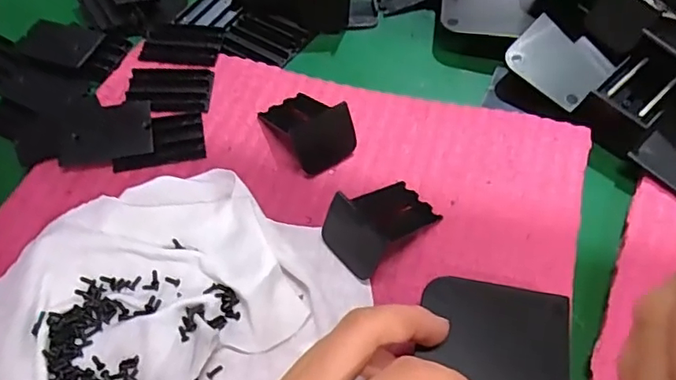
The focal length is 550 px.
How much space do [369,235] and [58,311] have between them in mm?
158

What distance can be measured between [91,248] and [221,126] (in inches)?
4.24

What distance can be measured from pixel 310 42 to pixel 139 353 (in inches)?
9.43

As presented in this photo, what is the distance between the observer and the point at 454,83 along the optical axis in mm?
378

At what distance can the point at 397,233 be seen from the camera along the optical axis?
302 millimetres

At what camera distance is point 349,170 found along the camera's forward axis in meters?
0.33

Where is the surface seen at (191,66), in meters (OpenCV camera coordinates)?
(-0.099, -0.084, 0.374)

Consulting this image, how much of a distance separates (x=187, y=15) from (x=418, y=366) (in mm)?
305

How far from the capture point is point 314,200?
0.32 m

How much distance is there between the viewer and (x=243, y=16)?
0.41 m

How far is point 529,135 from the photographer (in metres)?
0.33

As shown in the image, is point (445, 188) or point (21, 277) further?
point (445, 188)

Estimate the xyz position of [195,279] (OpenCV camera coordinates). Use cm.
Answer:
(-7.4, 4.6, 28.5)

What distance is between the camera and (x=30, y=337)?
263mm

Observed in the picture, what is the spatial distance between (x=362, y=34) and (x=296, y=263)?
20.0cm

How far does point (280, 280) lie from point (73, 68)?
0.689ft

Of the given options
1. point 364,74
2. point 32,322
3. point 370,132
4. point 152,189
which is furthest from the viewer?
point 364,74

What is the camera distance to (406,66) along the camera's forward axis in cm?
38.9

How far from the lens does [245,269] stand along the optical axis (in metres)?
0.28

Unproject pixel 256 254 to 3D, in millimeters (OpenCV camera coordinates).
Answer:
(-42, 33, 282)

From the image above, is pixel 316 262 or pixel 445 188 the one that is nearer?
pixel 316 262

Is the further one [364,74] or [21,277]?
[364,74]

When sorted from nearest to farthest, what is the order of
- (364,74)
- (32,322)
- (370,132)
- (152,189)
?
(32,322), (152,189), (370,132), (364,74)
